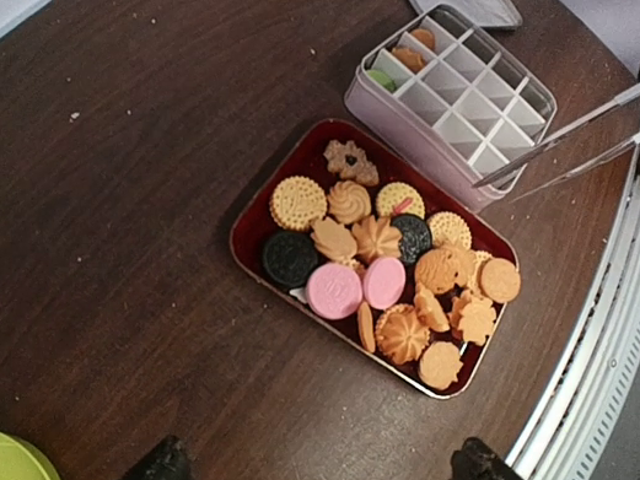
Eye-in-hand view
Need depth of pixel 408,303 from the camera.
35 cm
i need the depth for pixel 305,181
35 cm
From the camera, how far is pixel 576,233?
43 cm
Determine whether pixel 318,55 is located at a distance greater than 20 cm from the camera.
yes
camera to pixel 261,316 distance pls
32 cm
